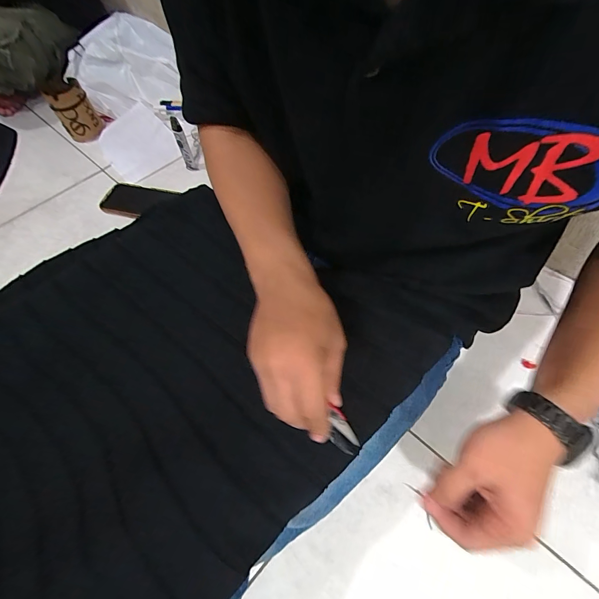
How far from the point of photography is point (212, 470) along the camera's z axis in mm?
332

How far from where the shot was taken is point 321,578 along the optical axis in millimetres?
369

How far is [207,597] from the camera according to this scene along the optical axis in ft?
0.876

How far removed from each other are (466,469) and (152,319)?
0.370 metres

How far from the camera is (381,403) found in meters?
0.329

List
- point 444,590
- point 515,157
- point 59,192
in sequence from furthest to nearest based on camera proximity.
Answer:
1. point 59,192
2. point 444,590
3. point 515,157

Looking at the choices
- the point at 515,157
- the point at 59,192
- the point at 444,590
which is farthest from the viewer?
the point at 59,192

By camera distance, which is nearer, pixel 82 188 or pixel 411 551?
pixel 411 551

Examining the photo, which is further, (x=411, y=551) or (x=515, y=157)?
(x=411, y=551)

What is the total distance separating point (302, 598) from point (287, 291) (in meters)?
0.341

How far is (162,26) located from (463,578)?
125.6 centimetres

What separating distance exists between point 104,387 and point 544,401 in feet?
1.485

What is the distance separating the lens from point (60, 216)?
2.201ft

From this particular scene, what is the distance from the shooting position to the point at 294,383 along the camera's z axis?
259mm

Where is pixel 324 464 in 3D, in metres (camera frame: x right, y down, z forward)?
(0.023, 0.157, 0.314)

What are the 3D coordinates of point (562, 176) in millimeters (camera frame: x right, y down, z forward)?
(147, -69, 184)

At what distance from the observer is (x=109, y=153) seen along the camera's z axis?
760 millimetres

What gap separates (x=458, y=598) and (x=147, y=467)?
0.361m

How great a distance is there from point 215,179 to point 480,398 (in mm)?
448

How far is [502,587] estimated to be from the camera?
0.356 m

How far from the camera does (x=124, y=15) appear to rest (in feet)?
2.949

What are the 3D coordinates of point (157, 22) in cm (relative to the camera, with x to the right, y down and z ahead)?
(-37.0, -72.2, 85.9)

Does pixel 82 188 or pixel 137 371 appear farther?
pixel 82 188
